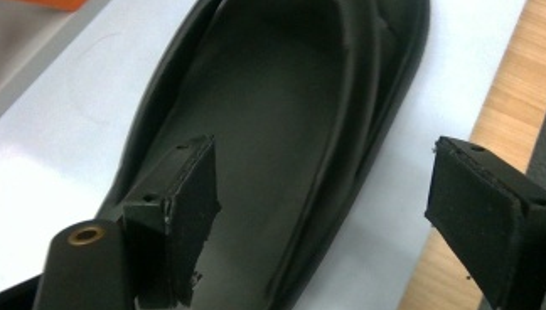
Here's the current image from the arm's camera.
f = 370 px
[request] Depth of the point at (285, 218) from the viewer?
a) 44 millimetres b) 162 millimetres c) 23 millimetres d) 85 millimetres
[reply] b
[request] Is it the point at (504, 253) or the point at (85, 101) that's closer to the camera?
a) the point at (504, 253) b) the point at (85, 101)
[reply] a
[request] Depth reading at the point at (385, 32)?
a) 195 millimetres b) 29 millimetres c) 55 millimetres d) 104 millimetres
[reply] a
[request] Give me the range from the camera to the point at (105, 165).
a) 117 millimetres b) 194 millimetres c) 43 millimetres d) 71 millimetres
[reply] b
